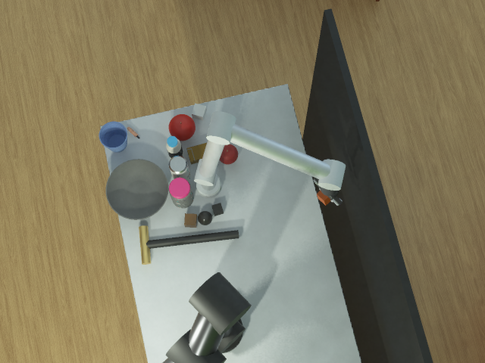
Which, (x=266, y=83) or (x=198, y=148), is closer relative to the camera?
(x=198, y=148)

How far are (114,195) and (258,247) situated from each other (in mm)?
451

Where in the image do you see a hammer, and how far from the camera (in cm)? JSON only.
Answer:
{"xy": [178, 240], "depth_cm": 249.9}

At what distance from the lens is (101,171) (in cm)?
333.3

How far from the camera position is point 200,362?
2.000 m

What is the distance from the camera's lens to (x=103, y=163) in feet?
10.959

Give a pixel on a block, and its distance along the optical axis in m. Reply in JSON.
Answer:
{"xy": [198, 112], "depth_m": 2.589}

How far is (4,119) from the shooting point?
3394 mm

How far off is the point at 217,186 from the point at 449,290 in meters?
1.136

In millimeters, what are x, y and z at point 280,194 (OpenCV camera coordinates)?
(113, 39, 2556)

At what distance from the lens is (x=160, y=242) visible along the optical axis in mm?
2499

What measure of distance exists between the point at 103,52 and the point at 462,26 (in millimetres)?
1441

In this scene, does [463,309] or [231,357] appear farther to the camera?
[463,309]

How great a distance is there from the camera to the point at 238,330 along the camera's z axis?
2324 millimetres

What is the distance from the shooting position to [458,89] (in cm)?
339.6

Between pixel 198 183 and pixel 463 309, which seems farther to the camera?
pixel 463 309

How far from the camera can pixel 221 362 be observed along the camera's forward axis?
2.017 m

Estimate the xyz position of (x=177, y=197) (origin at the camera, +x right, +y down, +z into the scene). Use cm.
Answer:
(-18.2, 4.6, 242.8)

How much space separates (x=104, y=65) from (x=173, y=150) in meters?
1.081
